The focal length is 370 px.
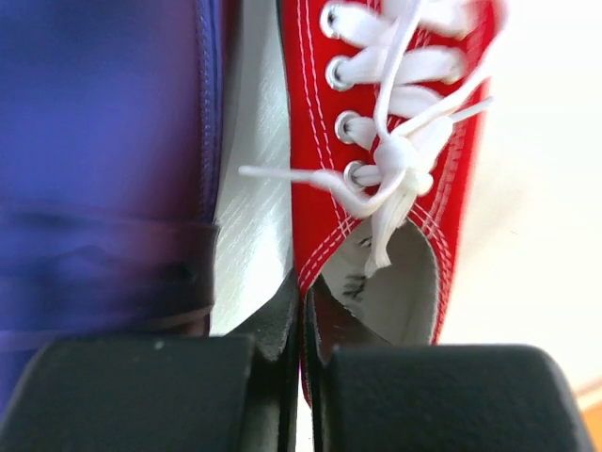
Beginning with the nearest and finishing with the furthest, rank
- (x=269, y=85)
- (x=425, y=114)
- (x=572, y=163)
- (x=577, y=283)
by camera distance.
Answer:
(x=425, y=114)
(x=269, y=85)
(x=572, y=163)
(x=577, y=283)

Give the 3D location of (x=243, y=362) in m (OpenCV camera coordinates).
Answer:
(-0.006, 0.013, 0.035)

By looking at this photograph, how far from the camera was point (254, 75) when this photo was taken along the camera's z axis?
0.524 feet

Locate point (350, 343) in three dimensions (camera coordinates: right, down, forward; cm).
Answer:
(0.9, 2.4, 7.7)

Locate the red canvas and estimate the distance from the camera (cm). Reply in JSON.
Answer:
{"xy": [315, 212], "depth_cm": 12.7}

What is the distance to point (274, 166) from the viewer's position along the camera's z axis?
0.179 meters

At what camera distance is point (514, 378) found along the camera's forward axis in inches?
1.27

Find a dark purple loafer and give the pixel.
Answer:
(104, 141)

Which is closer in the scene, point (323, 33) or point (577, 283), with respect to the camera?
point (323, 33)

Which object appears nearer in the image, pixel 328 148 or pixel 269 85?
pixel 328 148

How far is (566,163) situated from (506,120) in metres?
0.045

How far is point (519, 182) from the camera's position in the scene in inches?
7.80

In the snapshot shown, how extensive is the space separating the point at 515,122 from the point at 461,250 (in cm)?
7.4

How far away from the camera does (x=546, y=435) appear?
2.9 centimetres

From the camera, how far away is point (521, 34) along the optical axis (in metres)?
0.170

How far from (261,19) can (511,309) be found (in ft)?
0.709

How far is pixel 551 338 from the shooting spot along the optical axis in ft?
0.792

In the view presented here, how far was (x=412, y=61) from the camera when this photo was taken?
119mm
